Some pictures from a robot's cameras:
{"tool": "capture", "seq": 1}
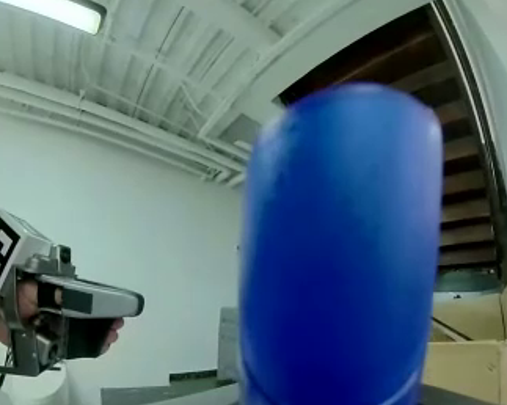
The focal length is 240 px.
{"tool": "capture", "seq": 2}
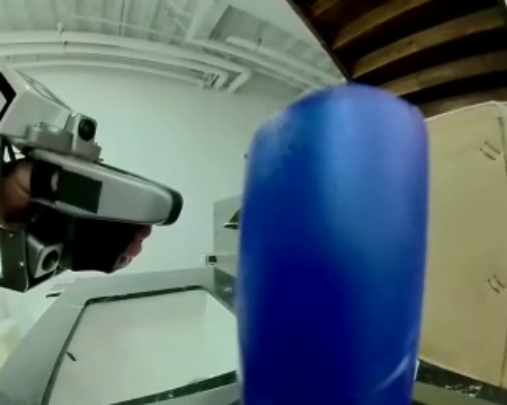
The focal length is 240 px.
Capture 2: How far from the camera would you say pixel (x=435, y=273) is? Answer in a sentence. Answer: It's 0.18 m away.
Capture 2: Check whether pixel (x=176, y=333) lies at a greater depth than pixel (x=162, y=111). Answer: No
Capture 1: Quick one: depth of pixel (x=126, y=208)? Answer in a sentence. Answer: I'd estimate 2.41 m.
